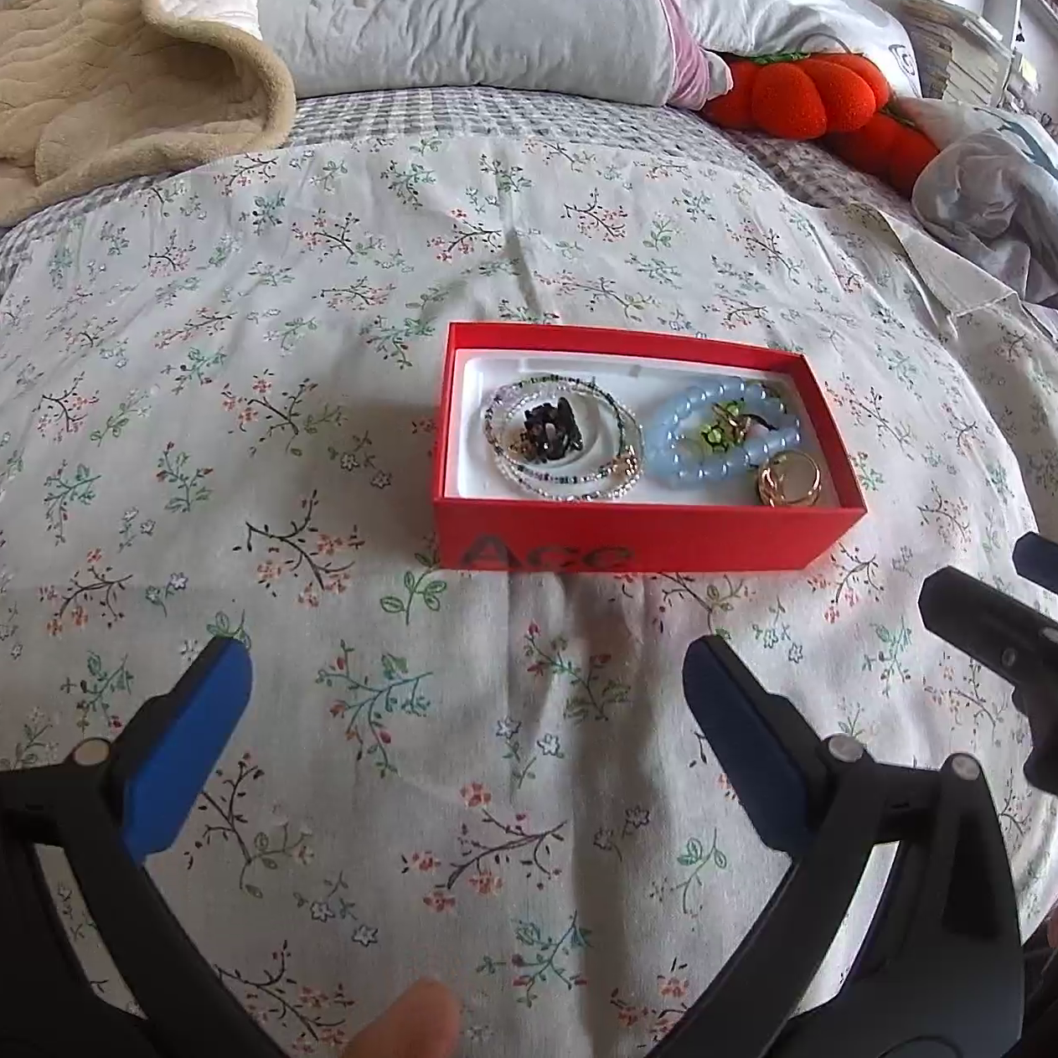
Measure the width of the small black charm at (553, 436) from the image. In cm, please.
2.3 cm.

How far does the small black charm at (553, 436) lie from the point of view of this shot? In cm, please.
20.2 cm.

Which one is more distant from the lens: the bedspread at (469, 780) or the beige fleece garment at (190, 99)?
The beige fleece garment.

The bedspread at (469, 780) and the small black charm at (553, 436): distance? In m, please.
0.138 m.

